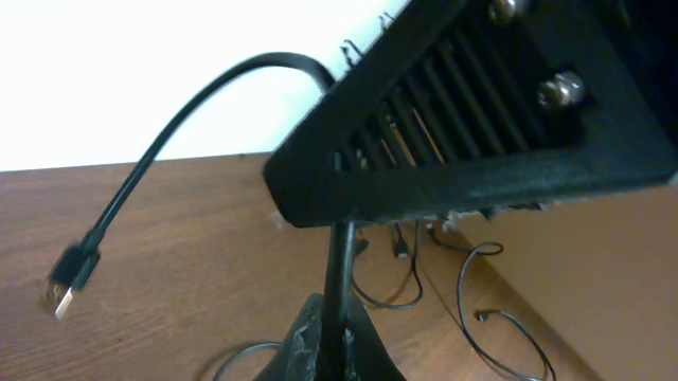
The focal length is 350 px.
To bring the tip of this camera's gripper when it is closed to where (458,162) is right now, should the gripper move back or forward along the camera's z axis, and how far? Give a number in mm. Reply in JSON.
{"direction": "back", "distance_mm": 22}

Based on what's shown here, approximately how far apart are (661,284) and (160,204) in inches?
33.22

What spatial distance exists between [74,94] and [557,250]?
847mm

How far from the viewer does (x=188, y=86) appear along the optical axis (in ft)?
1.468

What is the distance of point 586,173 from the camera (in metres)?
0.067

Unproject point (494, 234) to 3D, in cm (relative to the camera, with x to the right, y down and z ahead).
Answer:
(35.7, 10.0, 79.2)

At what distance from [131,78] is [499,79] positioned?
17.08 inches

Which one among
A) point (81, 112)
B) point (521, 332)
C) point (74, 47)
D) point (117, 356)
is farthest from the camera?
point (521, 332)

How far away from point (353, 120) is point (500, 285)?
783 millimetres

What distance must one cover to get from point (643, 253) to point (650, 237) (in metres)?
0.032

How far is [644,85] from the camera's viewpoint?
66mm

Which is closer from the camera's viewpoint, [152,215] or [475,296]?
[152,215]

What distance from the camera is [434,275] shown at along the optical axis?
0.647 metres

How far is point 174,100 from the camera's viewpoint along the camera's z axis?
45.0cm

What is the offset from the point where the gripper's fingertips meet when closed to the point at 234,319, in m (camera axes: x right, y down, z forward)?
(-0.120, 0.113, 0.298)

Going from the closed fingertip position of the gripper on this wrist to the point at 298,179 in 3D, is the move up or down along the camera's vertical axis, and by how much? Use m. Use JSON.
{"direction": "up", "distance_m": 0.036}

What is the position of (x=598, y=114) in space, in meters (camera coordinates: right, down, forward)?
(0.051, -0.015, 0.067)

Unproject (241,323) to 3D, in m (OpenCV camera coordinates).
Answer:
(-0.113, 0.152, 0.393)

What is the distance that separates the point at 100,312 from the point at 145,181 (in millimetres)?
194

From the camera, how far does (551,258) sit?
721 mm

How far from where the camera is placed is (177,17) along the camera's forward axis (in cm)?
37.6

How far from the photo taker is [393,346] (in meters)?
0.477

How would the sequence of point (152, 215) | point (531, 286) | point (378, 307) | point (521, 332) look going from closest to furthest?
point (152, 215)
point (378, 307)
point (521, 332)
point (531, 286)

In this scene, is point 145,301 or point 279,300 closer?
point 145,301

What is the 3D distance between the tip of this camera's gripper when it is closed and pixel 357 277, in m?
0.458

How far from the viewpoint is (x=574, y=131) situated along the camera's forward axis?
68 millimetres
